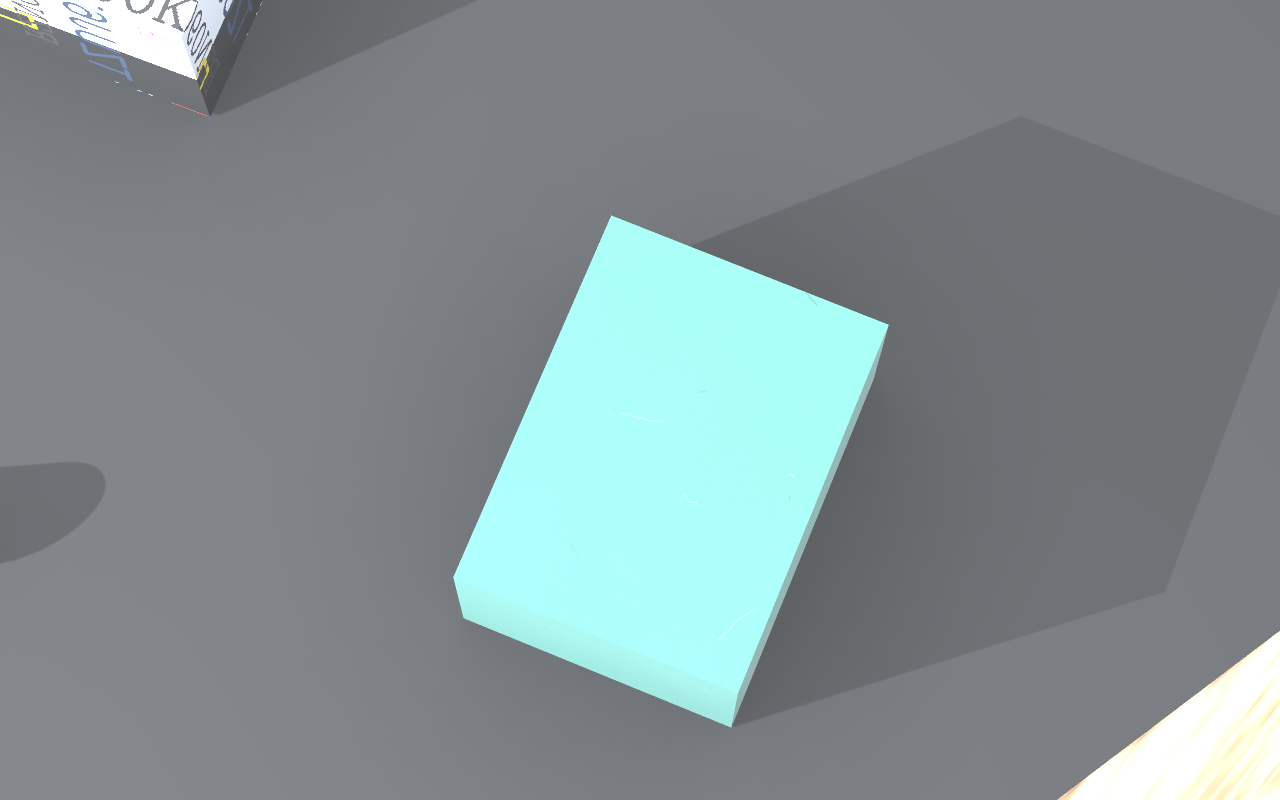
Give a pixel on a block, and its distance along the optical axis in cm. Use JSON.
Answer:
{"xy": [669, 470], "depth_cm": 51.1}

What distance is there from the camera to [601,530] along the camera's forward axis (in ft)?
1.669

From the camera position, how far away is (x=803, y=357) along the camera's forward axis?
1.694ft

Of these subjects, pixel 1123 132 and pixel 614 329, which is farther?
pixel 1123 132

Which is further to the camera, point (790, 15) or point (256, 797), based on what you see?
point (790, 15)

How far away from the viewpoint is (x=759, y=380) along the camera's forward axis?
1.690 feet

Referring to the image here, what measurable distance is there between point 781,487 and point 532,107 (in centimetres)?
9.3

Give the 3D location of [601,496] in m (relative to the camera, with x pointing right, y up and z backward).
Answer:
(-0.006, -0.015, -0.510)

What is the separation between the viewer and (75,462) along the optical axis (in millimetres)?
545

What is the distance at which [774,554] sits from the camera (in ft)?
1.666

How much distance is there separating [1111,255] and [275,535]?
0.151 metres

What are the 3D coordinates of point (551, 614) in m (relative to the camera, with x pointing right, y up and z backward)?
(-0.014, -0.034, -0.505)

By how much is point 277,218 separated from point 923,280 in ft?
0.368

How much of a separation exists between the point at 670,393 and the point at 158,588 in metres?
0.095

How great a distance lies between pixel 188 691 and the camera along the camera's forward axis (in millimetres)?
535

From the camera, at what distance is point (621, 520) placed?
0.509m

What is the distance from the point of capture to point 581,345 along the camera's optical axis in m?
0.517
